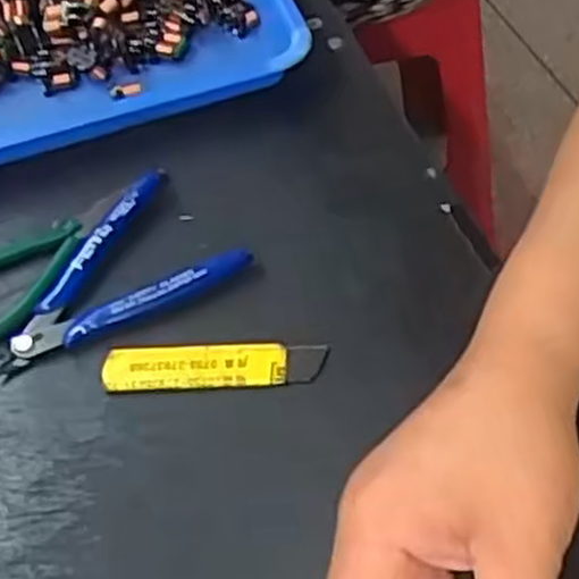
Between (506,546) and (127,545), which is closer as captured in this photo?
(506,546)

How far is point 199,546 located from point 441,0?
2.312 feet

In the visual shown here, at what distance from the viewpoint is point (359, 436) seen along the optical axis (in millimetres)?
371

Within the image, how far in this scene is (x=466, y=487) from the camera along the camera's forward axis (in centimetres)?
26.7

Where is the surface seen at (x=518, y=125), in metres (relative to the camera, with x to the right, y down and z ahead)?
(0.365, -0.262, 1.366)

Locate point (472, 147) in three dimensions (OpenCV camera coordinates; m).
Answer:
(0.231, -0.179, 1.084)

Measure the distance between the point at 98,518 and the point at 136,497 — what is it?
0.054ft

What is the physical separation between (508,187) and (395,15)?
1.759 ft

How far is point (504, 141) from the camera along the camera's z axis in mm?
1353

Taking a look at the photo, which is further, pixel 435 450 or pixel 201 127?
pixel 201 127

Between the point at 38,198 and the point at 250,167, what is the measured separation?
0.379 feet

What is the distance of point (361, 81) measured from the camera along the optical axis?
1.635 feet

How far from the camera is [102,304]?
1.352 feet

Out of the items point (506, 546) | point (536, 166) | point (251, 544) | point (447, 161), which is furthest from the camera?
point (536, 166)

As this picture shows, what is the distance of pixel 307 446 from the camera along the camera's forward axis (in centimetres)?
36.9

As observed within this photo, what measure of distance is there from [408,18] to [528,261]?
2.160 ft

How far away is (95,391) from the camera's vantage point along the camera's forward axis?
0.394 metres

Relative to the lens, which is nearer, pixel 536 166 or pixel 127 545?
pixel 127 545

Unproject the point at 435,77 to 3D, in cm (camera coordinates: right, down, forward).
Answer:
(16.8, -24.4, 98.6)

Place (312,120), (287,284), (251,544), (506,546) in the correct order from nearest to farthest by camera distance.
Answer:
(506,546) → (251,544) → (287,284) → (312,120)

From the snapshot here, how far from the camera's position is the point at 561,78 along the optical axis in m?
1.451

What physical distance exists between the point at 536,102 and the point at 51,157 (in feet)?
3.682

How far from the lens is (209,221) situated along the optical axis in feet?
1.462
